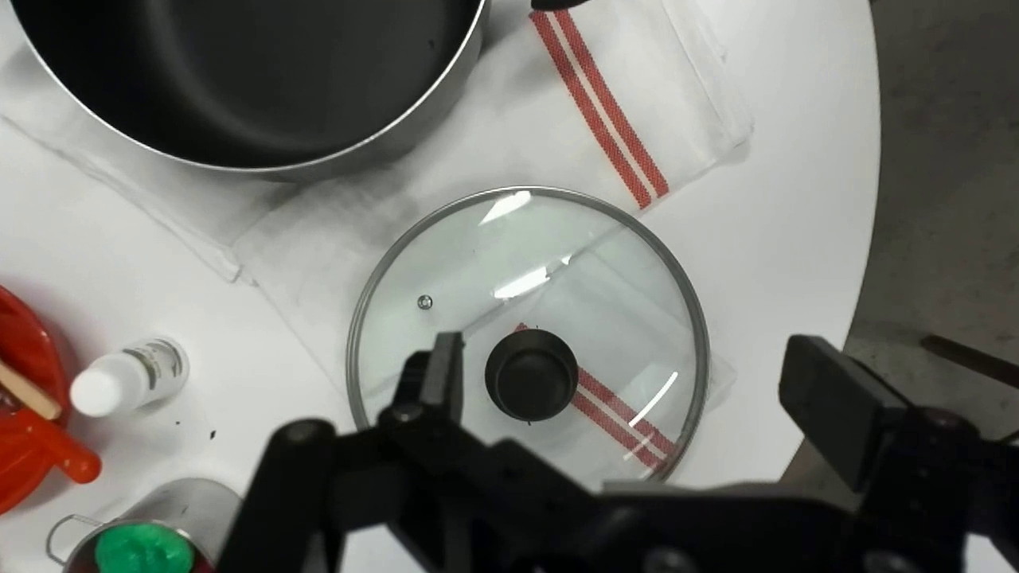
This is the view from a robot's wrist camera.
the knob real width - 6 centimetres.
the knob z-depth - 37 centimetres.
